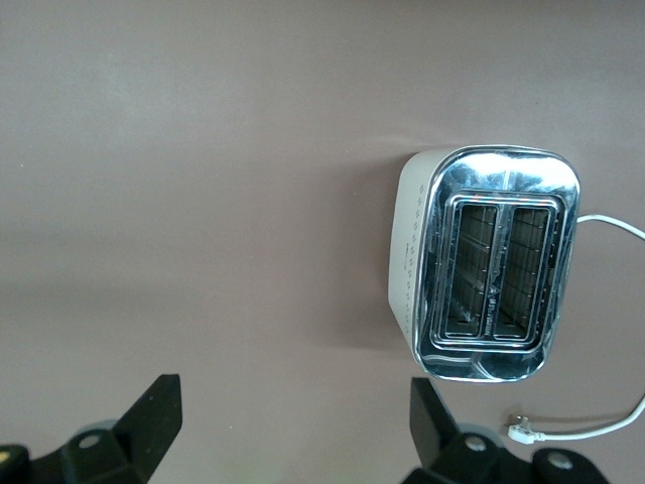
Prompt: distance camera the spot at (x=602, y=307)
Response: Approximately 60 cm.

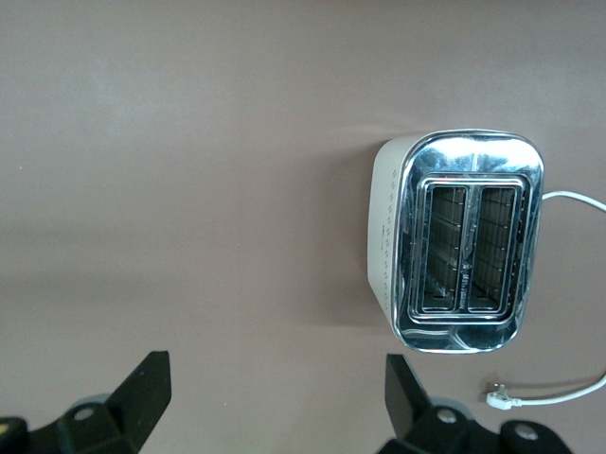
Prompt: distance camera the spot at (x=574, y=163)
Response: Approximately 55 cm.

